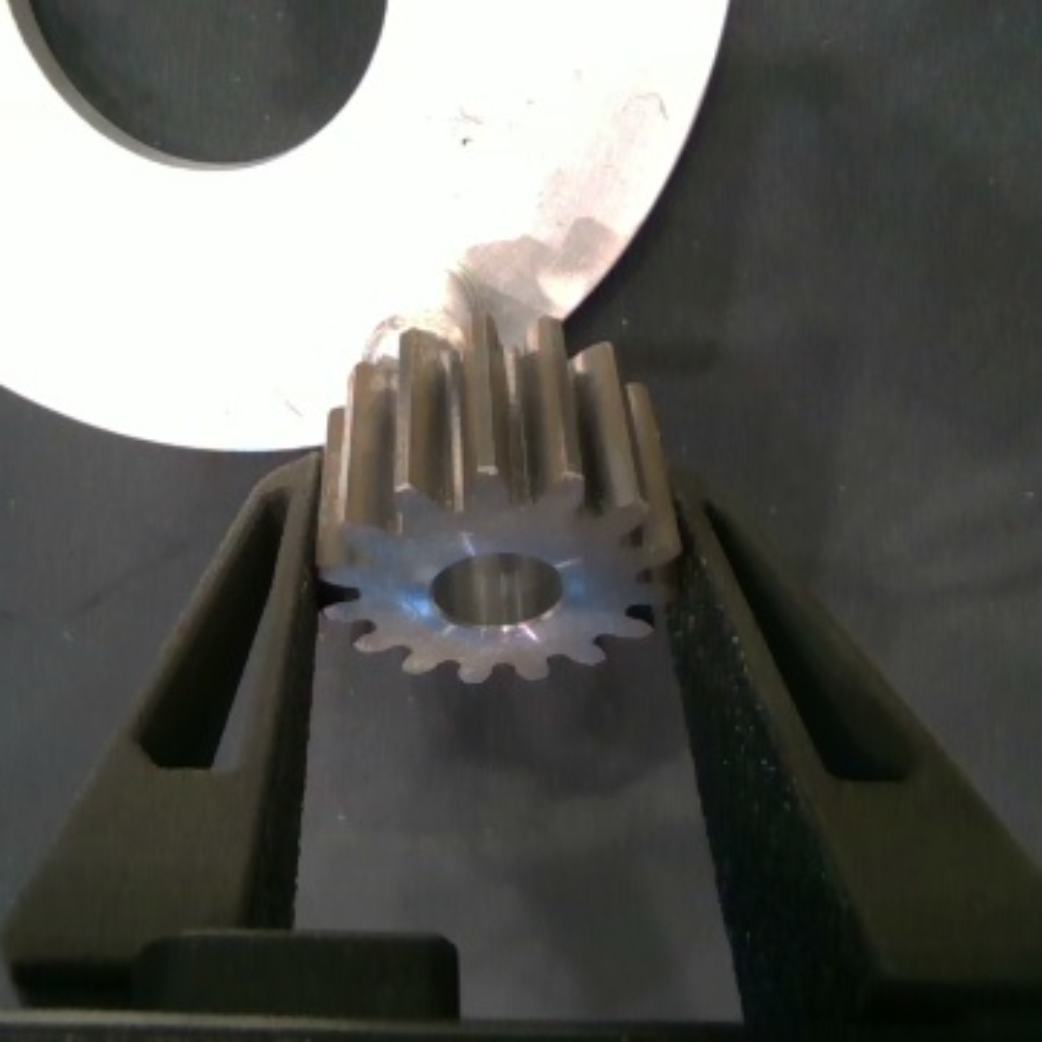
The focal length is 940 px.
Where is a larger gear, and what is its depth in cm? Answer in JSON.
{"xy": [496, 502], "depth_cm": 9.8}
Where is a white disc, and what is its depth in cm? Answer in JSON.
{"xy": [166, 290], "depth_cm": 14.3}
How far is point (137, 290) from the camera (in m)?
0.14
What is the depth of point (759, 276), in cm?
14.4
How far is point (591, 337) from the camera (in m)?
0.15
